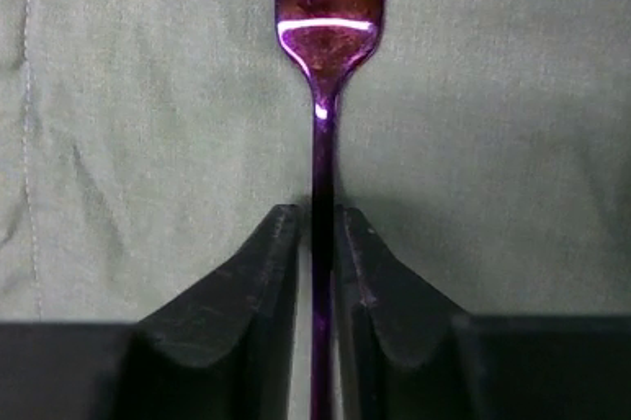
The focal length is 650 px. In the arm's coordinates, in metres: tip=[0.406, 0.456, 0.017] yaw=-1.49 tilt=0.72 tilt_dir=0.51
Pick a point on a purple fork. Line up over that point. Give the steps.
Purple fork: pixel (324, 18)
Going straight down, the gripper lands at: (314, 220)
Gap right in the picture ≈ 0.007 m
Gap up in the picture ≈ 0.047 m
Picture right, in the arm's axes = (cos(yaw), sin(yaw)) = (cos(-1.49), sin(-1.49)) = (0.081, -0.997)
Picture up, in the arm's axes = (-sin(yaw), cos(yaw)) = (0.997, 0.081)
Move = gap right * picture right + gap up * picture up = 0.007 * (0.081, -0.997) + 0.047 * (0.997, 0.081) = (0.047, -0.003) m
Target = tip + move = (0.406, 0.456) + (0.047, -0.003) = (0.453, 0.453) m
Length of the move = sqrt(0.047^2 + (-0.003)^2) = 0.047 m
Lined up to begin with (within 0.02 m)? 0.047 >= 0.02, so no
